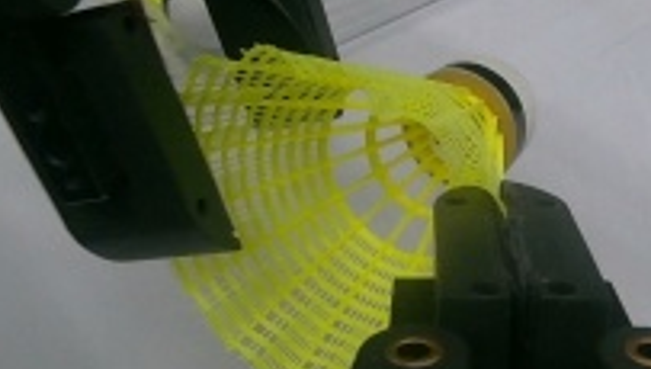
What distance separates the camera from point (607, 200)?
20.3 cm

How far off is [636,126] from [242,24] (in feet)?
0.476

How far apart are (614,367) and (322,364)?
0.073 meters

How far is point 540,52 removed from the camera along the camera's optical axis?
0.881ft

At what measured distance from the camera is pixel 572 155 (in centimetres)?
22.1

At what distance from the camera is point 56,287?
20.7 cm

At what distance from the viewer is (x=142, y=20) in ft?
0.321

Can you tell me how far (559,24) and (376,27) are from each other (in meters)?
0.076

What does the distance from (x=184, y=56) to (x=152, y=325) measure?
3.97 inches

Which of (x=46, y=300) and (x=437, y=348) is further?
(x=46, y=300)

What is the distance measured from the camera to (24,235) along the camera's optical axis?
0.738 feet

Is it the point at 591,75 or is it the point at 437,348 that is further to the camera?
the point at 591,75

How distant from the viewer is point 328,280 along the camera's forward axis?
136 mm

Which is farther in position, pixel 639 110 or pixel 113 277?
pixel 639 110

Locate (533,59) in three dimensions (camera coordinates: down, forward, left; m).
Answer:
(-0.049, 0.265, -0.081)

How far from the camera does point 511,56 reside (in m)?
0.268

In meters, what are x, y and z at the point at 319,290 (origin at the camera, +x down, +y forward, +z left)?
(0.020, 0.135, 0.001)

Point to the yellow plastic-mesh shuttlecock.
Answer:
(322,197)
